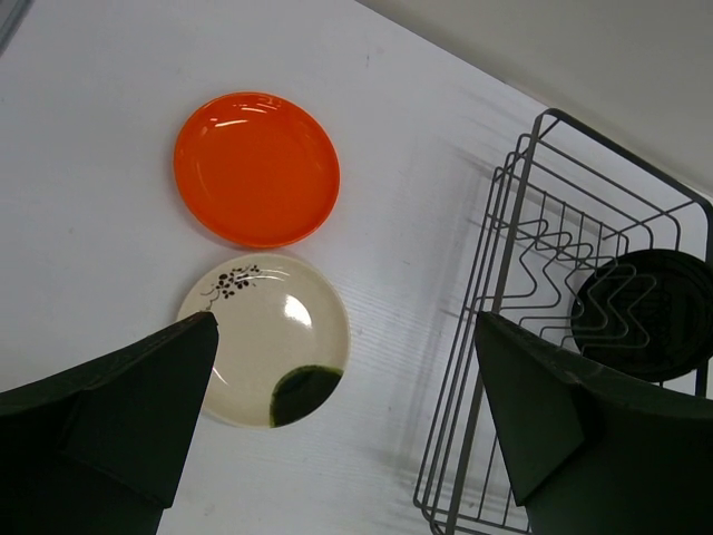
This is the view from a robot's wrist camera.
> Which is closer to the tips of the gripper's fingers, the orange plate at pixel (256, 166) or the black plate at pixel (642, 311)?
The orange plate
> Toward the cream plate at pixel (281, 314), does the orange plate at pixel (256, 166) need to move up or down in the image?
Down
> Which sideways direction should the gripper take to stay clear of the cream plate at pixel (281, 314)?
Right
